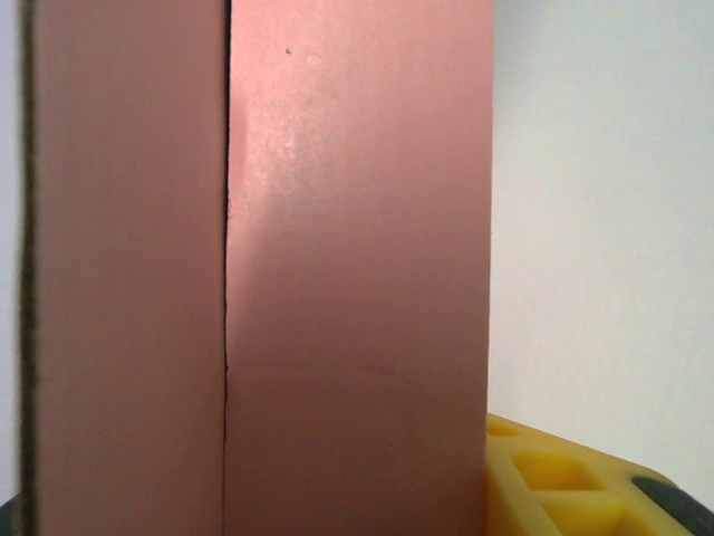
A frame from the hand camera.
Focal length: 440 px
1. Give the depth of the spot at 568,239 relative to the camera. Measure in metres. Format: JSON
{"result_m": 0.219}
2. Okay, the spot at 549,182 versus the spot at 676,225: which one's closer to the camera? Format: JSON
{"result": "spot at 676,225"}
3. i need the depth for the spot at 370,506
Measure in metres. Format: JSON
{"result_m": 0.065}
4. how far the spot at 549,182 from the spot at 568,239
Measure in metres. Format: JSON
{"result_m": 0.034}
